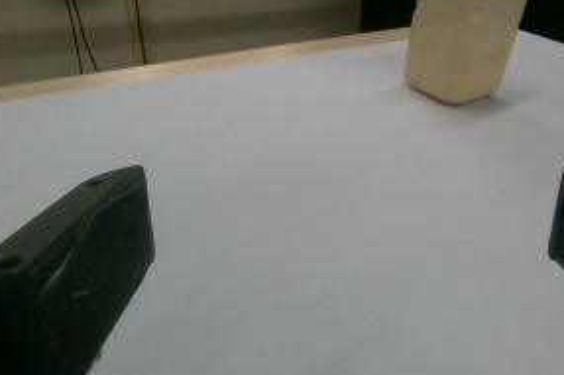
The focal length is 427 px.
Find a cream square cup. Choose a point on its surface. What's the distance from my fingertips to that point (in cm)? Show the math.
Where the fingertips would meet: pixel (347, 177), depth ≈ 11.2 cm
Cream square cup: pixel (465, 40), depth ≈ 38.3 cm
Forward = object depth - fingertip depth = 38.3 - 11.2 = 27.1 cm
Right of the fingertips ≈ 13.1 cm
Down from the fingertips ≈ -10.8 cm
Straight-line distance = √(forward² + right² + down²) = √(27.1² + 13.1² + (-10.8)²) = 32.0 cm
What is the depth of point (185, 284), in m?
0.22
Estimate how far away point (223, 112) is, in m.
0.38
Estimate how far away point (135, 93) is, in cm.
40.5
